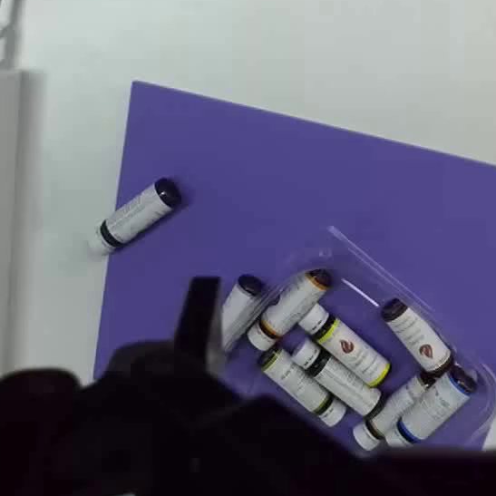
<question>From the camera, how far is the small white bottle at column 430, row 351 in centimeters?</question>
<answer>49.0</answer>
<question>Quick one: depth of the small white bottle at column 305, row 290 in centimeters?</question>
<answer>48.8</answer>
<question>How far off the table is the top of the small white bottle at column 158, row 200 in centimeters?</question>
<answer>2.5</answer>
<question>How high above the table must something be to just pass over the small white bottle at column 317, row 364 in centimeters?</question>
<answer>3.0</answer>
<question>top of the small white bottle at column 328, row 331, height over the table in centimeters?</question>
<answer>2.9</answer>
